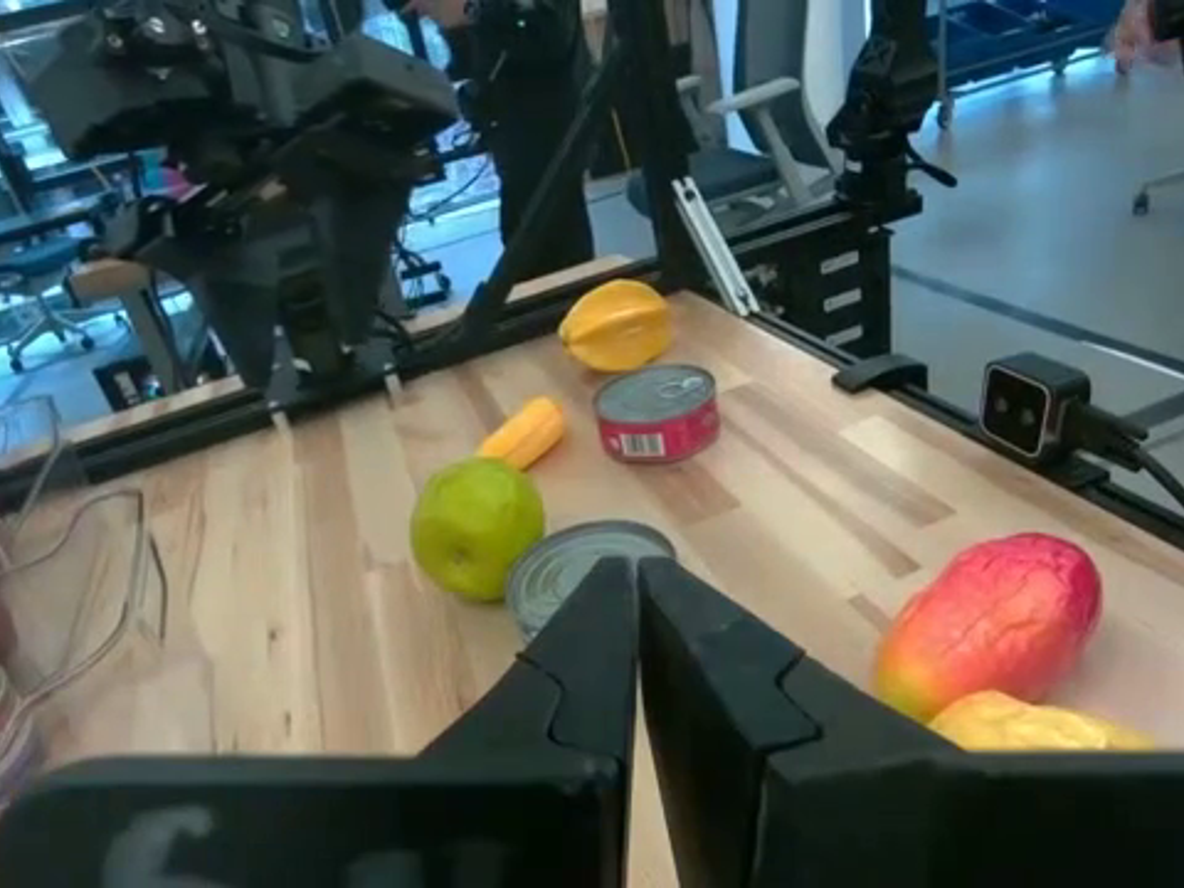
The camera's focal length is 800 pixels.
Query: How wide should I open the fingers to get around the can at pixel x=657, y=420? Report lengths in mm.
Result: 79 millimeters.
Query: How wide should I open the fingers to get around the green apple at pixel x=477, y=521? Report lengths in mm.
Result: 60 millimeters.
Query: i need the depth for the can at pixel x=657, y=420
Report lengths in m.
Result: 0.513 meters.
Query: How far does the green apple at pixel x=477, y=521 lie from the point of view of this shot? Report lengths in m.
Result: 0.409 meters.
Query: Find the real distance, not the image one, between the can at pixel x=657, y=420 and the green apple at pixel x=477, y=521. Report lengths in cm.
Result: 15.7 centimeters.
